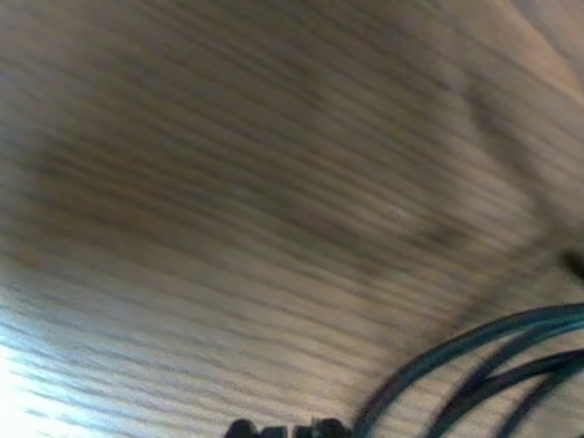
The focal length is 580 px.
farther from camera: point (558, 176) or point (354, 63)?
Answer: Point (558, 176)
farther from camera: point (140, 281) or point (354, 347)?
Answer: Point (354, 347)
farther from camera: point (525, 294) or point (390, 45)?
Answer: Point (525, 294)
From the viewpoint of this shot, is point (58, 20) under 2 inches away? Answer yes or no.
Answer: No
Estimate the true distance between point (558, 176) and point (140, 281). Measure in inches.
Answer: Approximately 5.1 inches
